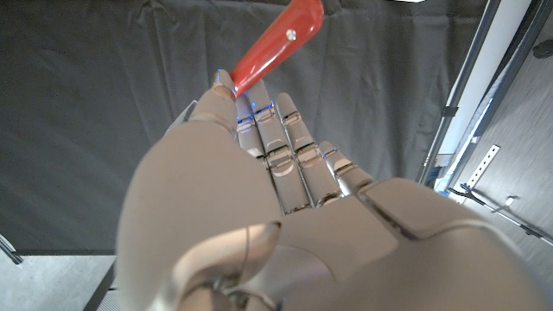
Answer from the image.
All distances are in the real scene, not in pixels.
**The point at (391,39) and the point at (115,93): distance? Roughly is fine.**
0.72 m

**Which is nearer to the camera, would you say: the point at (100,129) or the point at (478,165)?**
the point at (100,129)

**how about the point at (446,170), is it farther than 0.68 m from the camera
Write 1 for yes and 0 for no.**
1

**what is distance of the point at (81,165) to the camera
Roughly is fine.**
0.59 m

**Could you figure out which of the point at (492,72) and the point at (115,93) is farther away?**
the point at (492,72)

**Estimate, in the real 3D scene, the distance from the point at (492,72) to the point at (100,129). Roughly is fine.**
2.14 m

